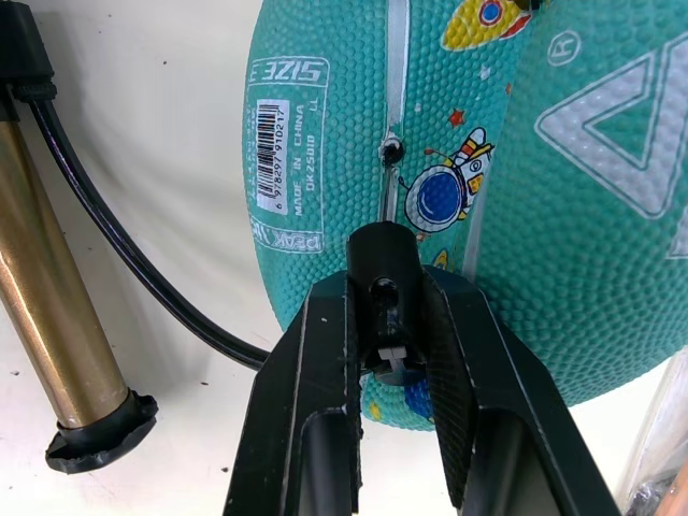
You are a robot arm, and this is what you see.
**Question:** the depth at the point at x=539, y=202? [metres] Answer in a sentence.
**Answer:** The estimated depth of the point at x=539, y=202 from the camera is 0.077 metres.

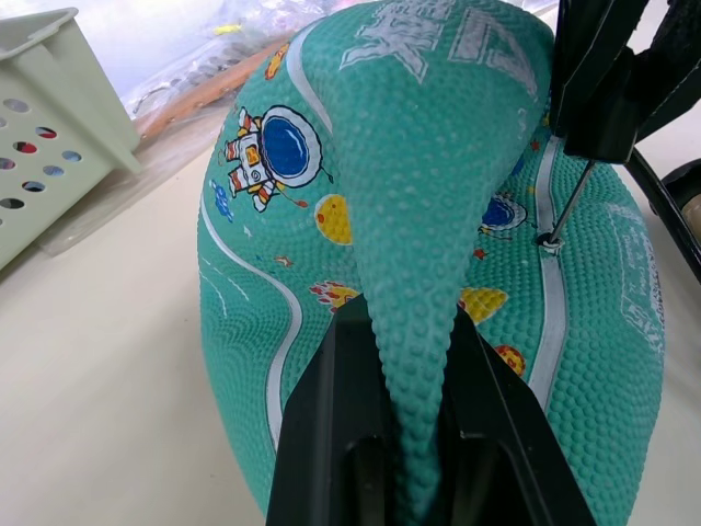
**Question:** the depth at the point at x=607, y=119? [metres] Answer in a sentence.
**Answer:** The estimated depth of the point at x=607, y=119 from the camera is 0.104 metres.

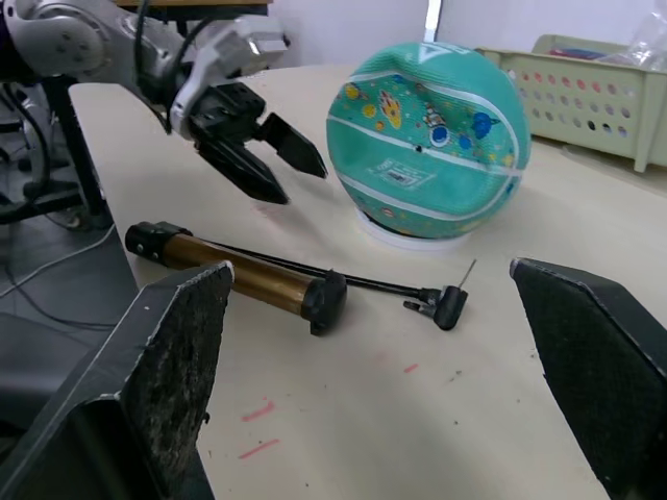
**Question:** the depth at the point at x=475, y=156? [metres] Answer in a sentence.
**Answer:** The estimated depth of the point at x=475, y=156 from the camera is 0.301 metres.

